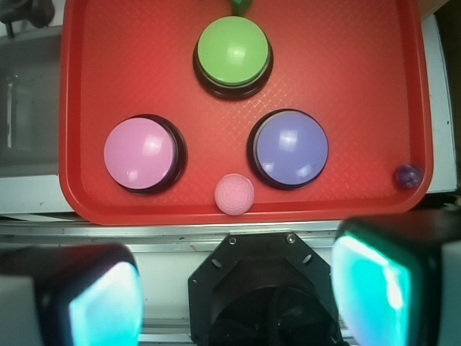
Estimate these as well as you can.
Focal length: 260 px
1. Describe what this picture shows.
A gripper's two jaws, lit with a blue-green glow, are near a red tray holding green, pink and blue-lilac round buttons, a pink dimpled ball and a small dark purple ball.
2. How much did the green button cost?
I can't tell the green button's price from the photo.
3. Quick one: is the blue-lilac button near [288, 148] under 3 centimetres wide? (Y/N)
N
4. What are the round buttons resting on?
They are resting on a red tray with a textured surface.
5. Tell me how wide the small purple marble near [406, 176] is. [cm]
3.0 centimetres
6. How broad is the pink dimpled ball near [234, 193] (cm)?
4.1 centimetres
